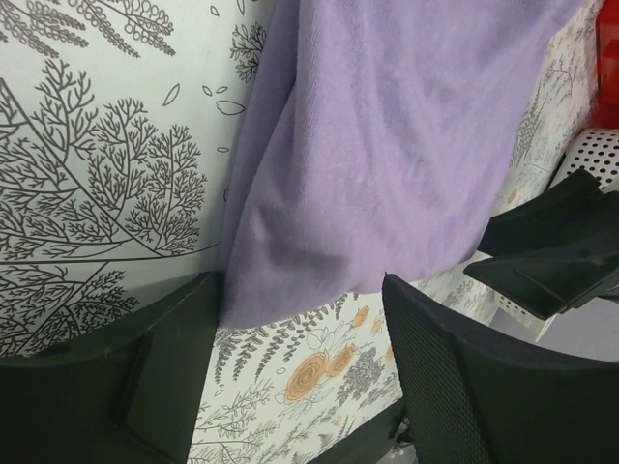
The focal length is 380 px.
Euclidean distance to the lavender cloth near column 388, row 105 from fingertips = 8.5 centimetres
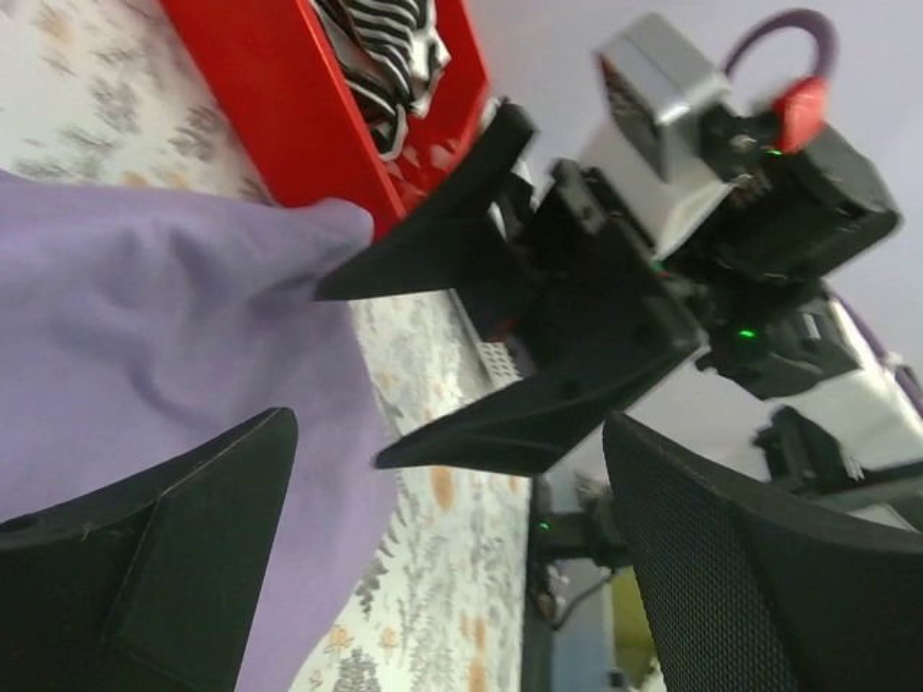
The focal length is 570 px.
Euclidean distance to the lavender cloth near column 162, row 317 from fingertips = 12.6 centimetres
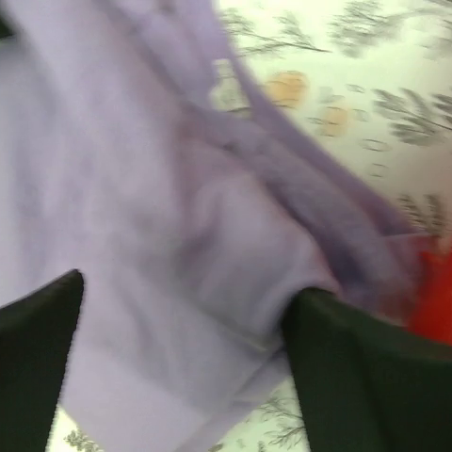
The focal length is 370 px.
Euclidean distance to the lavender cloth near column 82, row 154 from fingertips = 10.0 centimetres
